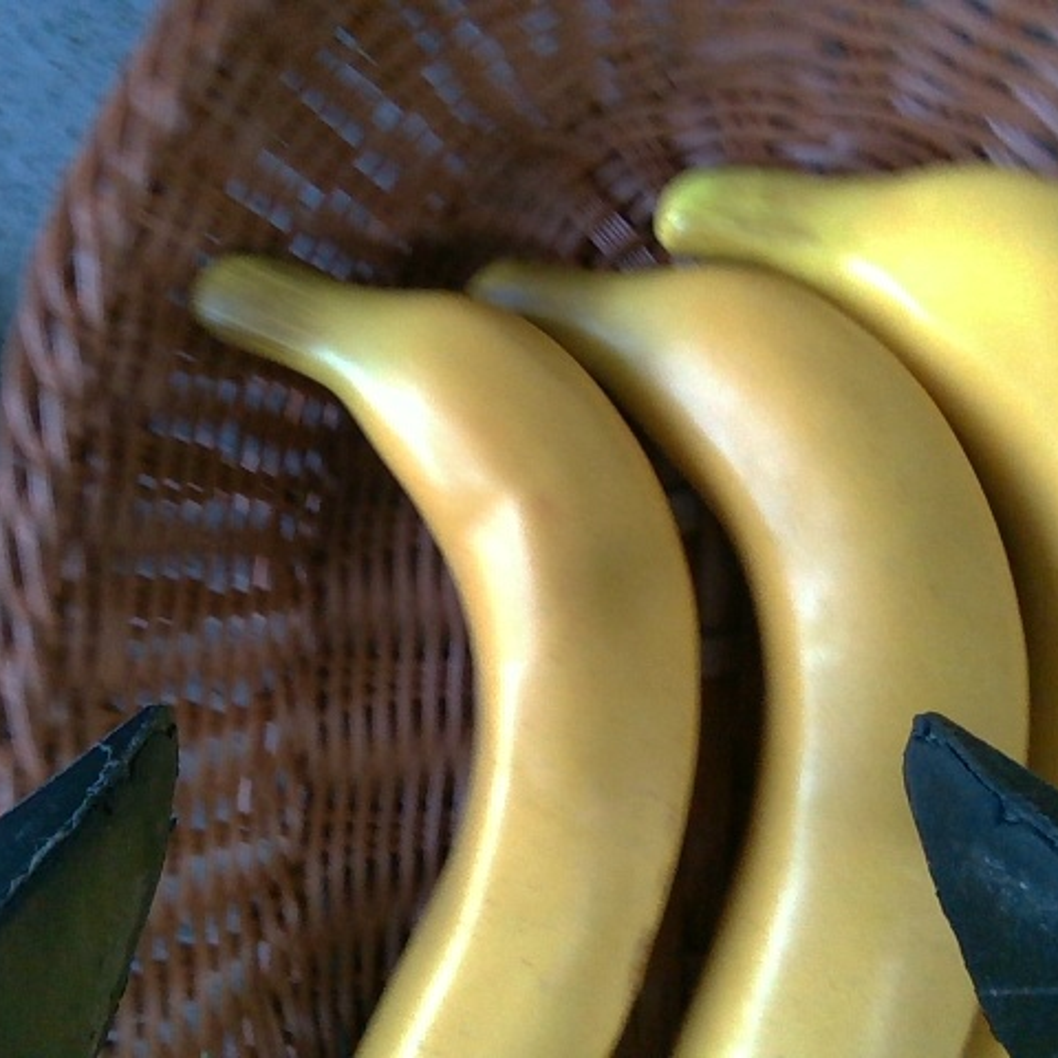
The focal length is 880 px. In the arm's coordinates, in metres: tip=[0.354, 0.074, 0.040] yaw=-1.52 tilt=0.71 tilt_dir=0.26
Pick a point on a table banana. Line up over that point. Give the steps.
Table banana: pixel (834, 472)
Going straight down, the gripper lands at: (558, 724)
Offset right in the picture ~ 0.041 m
Offset up in the picture ~ 0.037 m
Picture right, in the arm's axes = (cos(yaw), sin(yaw)) = (cos(-1.52), sin(-1.52)) = (0.051, -0.999)
Picture up, in the arm's axes = (-sin(yaw), cos(yaw)) = (0.999, 0.051)
Move = offset right * picture right + offset up * picture up = 0.041 * (0.051, -0.999) + 0.037 * (0.999, 0.051) = (0.039, -0.039) m
New position = tip + move = (0.354, 0.074) + (0.039, -0.039) = (0.393, 0.035) m
Distance to move = sqrt(0.039**2 + (-0.039)**2) = 0.055 m
Lined up already (within 0.02 m)? 0.055 >= 0.02, so no
